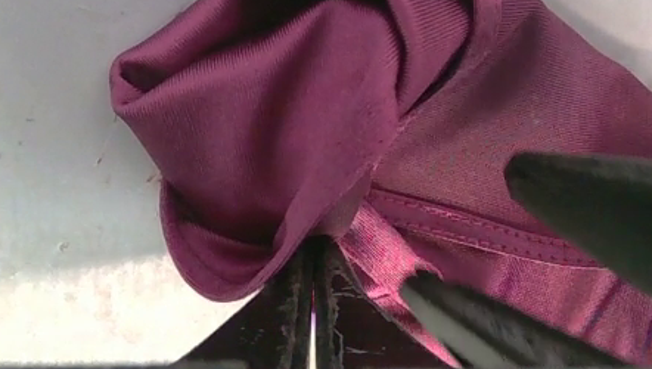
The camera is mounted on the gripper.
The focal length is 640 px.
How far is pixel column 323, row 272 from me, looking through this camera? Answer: Around 11.8cm
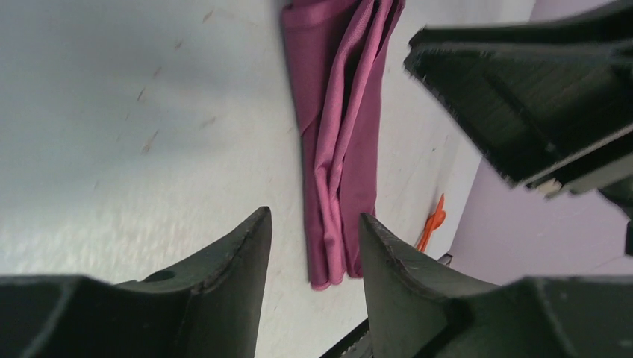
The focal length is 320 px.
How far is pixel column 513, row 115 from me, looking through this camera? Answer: Around 15.0cm
